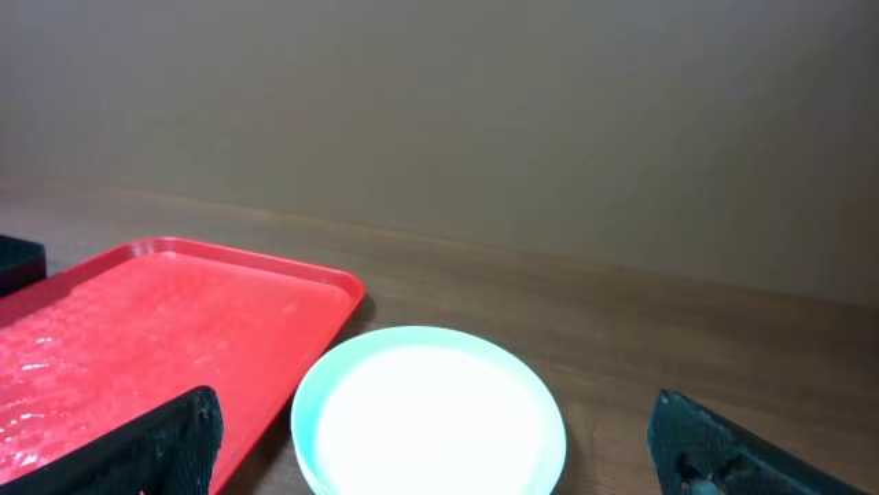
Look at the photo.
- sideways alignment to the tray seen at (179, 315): left: 244 millimeters
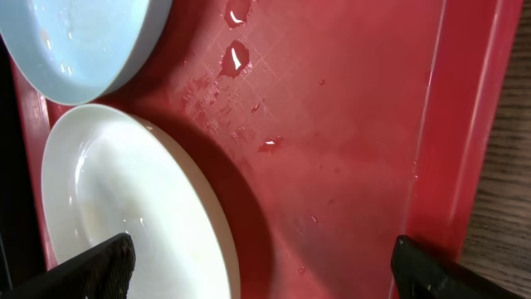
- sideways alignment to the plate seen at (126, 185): left: 91 millimeters
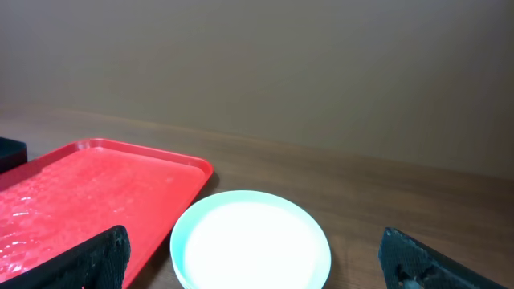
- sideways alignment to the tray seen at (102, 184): left: 248 millimeters
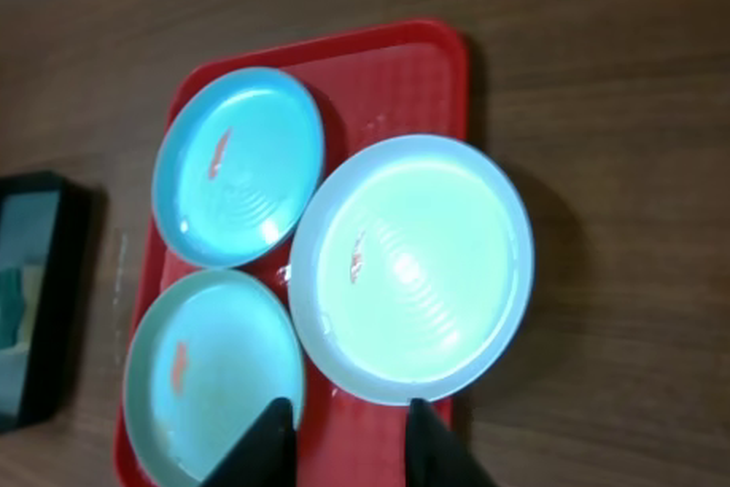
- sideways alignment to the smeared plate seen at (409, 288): right: 41 millimeters
